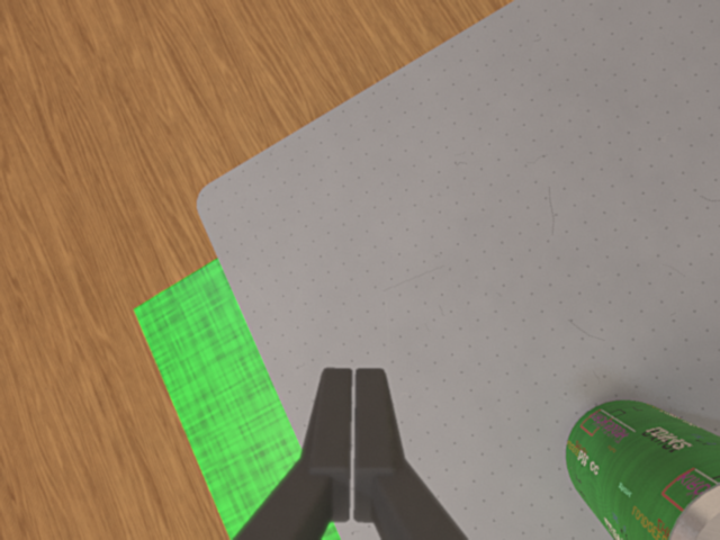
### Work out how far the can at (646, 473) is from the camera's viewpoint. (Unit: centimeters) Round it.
16

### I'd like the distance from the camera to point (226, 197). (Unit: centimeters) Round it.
30

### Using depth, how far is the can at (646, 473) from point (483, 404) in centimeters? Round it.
10

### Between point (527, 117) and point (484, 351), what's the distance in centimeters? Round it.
17

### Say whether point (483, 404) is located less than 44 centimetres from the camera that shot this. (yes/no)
Yes.

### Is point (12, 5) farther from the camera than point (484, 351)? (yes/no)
Yes.

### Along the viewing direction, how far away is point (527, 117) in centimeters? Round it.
26

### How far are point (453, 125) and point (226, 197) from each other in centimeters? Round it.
18

